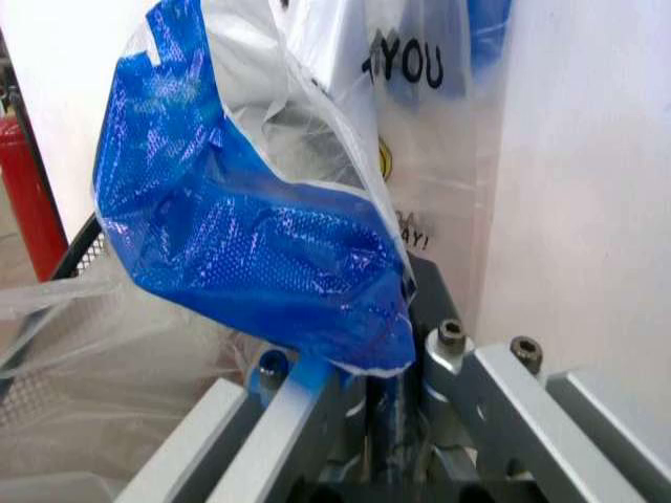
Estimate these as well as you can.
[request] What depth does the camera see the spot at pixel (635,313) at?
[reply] approx. 30.5 cm
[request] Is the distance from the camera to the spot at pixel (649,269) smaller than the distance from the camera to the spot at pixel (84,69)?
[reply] yes
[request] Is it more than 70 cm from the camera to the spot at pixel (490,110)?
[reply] no
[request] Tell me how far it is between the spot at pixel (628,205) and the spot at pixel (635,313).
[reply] approx. 7.8 cm
